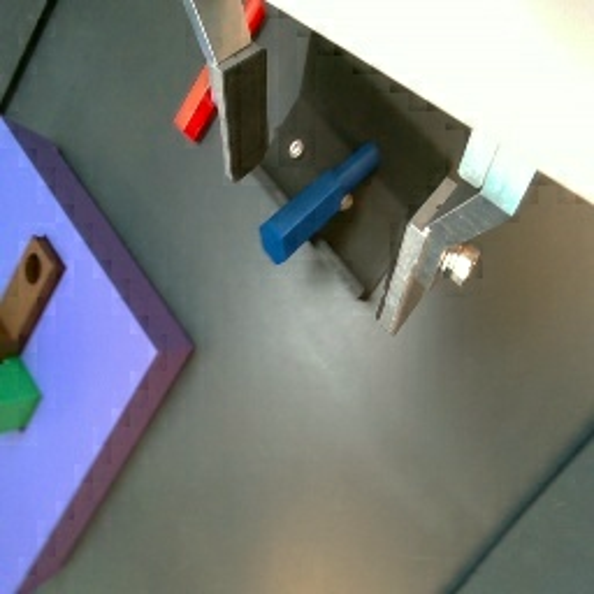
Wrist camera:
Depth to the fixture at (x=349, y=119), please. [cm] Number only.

26.2

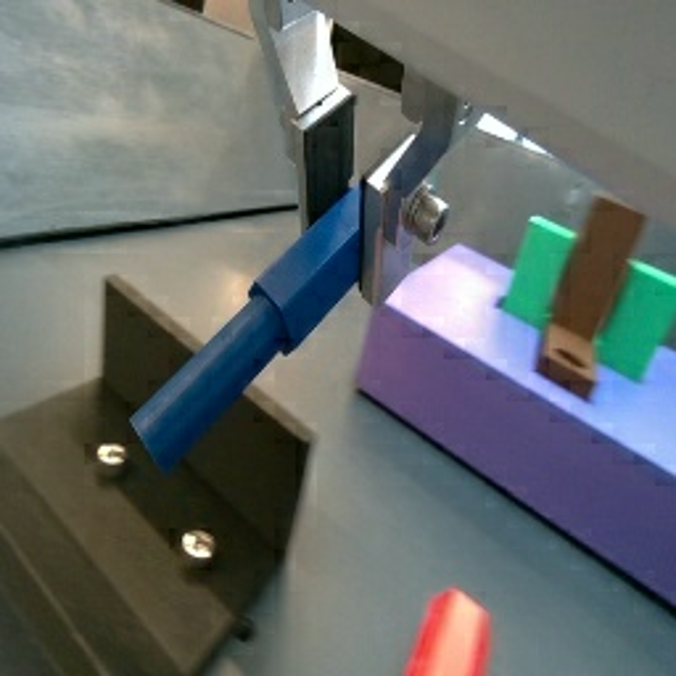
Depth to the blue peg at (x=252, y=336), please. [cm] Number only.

11.2

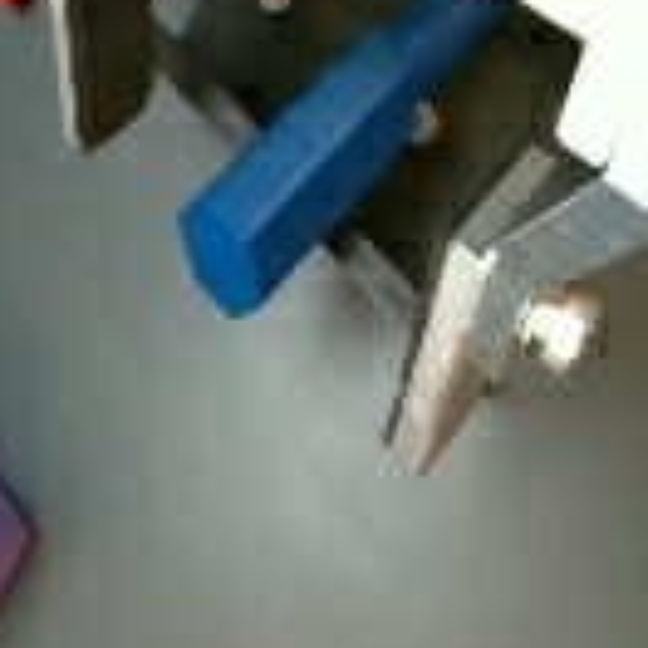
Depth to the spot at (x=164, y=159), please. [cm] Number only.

24.4

